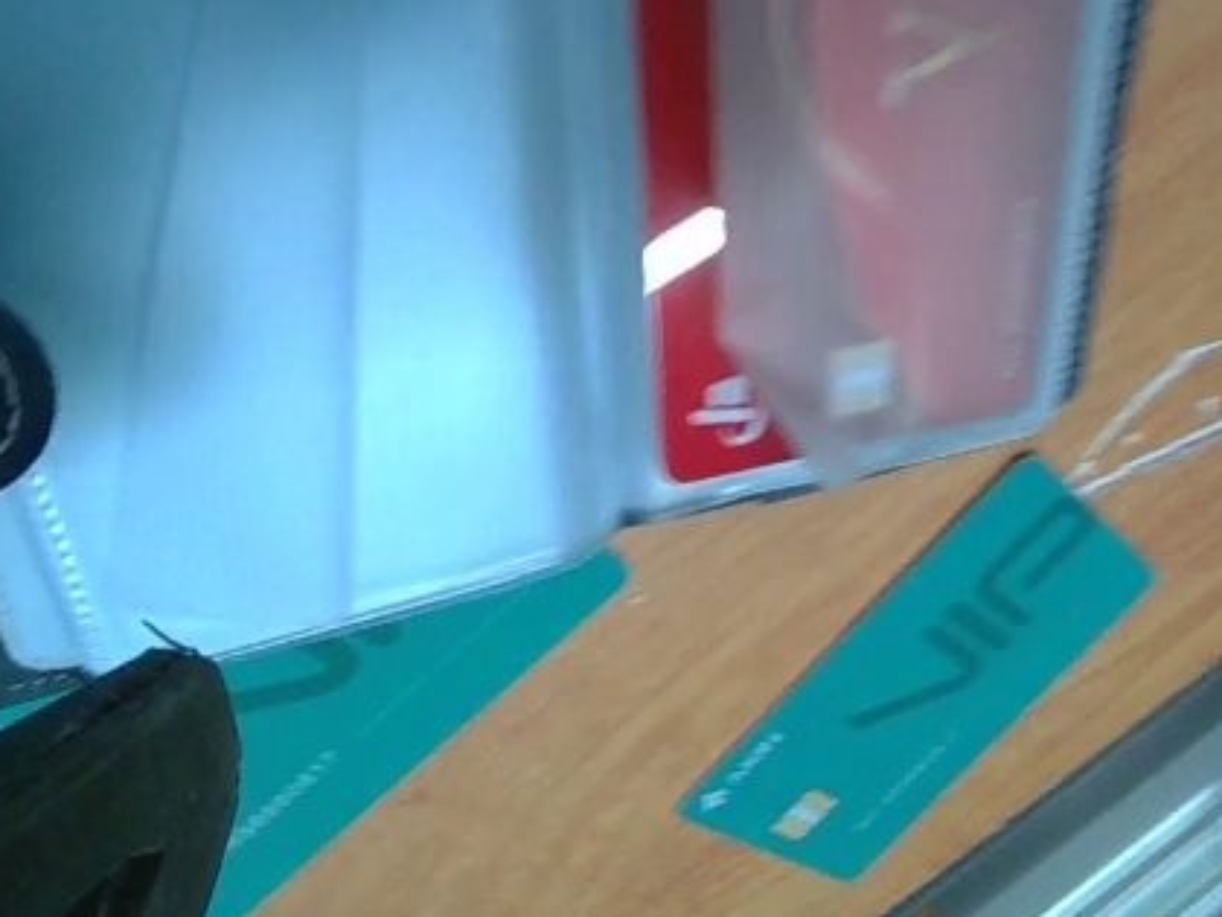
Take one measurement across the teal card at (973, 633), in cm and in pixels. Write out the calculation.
Physical span ~ 8.4 cm
Edges: (760, 847), (1092, 515)
Span in pixels = sqrt((1092 - 760)**2 + (847 - 515)**2) = 470 px
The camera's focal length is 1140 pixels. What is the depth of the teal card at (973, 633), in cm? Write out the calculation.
Depth = focal length * physical span / span in pixels = 1140 * 8.4 / 470 = 20.4 cm
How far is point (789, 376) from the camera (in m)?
0.144
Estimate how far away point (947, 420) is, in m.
0.157
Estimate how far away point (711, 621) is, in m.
0.174
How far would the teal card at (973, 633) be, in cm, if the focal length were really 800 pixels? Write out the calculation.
Depth = focal length * physical span / span in pixels = 800 * 8.4 / 470 = 14.3 cm
